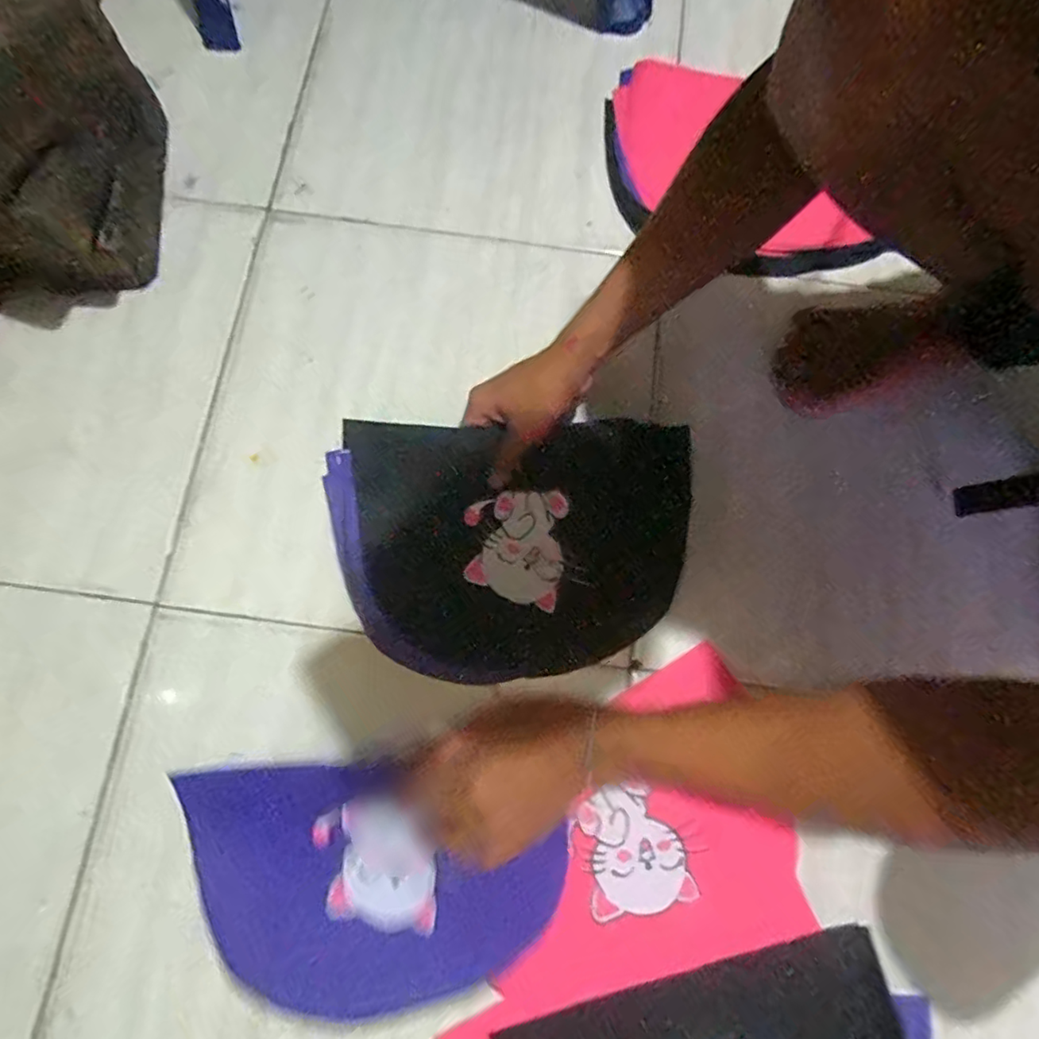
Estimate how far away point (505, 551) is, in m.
0.48
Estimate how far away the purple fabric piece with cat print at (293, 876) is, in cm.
43.9
